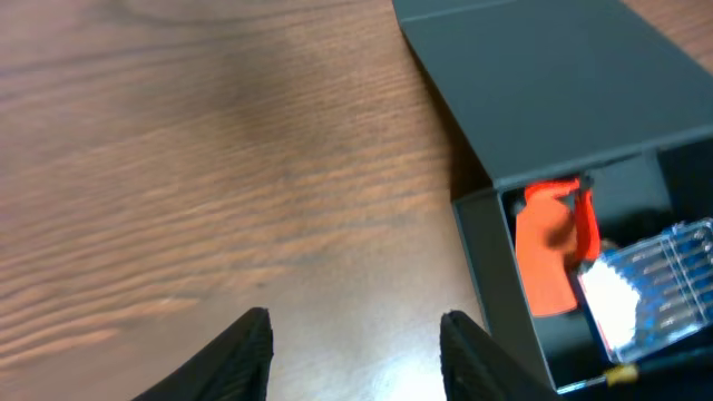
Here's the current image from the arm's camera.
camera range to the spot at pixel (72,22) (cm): 30
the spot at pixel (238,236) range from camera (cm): 29
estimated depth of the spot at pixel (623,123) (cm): 25
